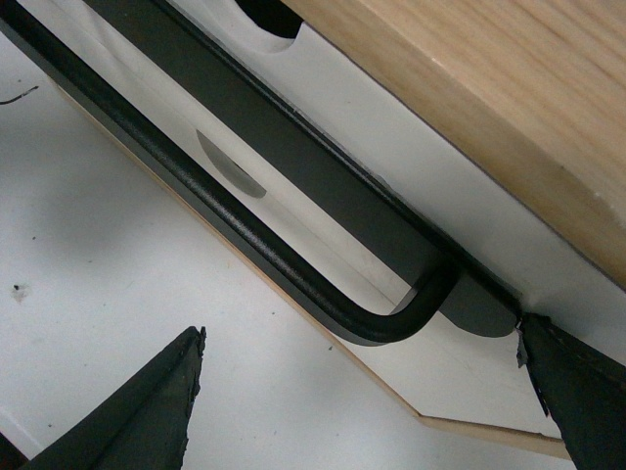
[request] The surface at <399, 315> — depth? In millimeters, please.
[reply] 95
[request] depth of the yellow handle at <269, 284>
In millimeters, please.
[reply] Yellow handle not found.
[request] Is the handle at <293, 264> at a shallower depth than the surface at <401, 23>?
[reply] No.
